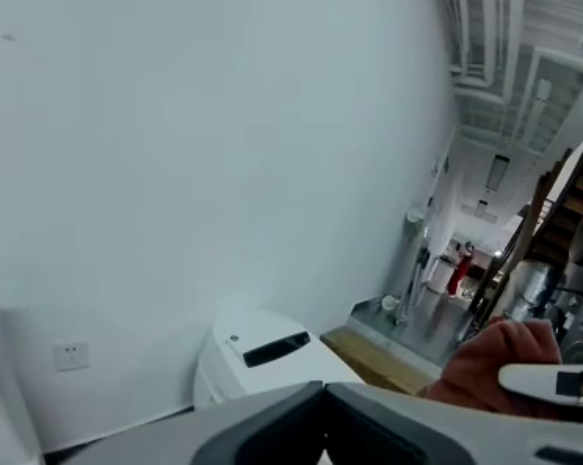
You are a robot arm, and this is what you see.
The distance between the lens and the spot at pixel x=431, y=221 is 1.9m.
The estimated depth of the spot at pixel x=317, y=313 from the camera is 1.3m.
Looking at the spot at pixel x=303, y=396 and the spot at pixel x=467, y=221, what sits nearer the lens is the spot at pixel x=303, y=396.
Of the pair the spot at pixel x=185, y=213 and the spot at pixel x=369, y=185, the one farther out is the spot at pixel x=369, y=185.
In camera coordinates, the spot at pixel x=199, y=299 has a depth of 0.7m.
